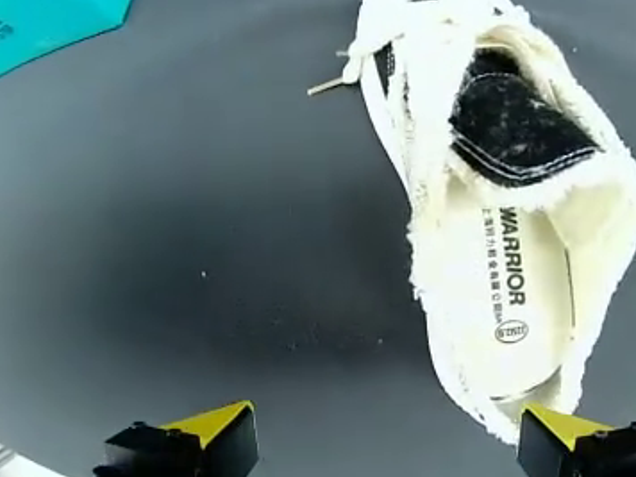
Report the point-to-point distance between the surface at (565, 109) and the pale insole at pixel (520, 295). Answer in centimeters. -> 9.4 centimetres
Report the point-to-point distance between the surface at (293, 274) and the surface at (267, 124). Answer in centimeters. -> 8.7 centimetres
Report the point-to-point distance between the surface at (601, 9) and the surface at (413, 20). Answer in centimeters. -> 18.8 centimetres
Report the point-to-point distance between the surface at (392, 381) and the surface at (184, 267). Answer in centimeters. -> 13.9 centimetres
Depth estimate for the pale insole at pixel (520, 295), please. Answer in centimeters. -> 16.2 centimetres
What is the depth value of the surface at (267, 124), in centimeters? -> 21.2 centimetres
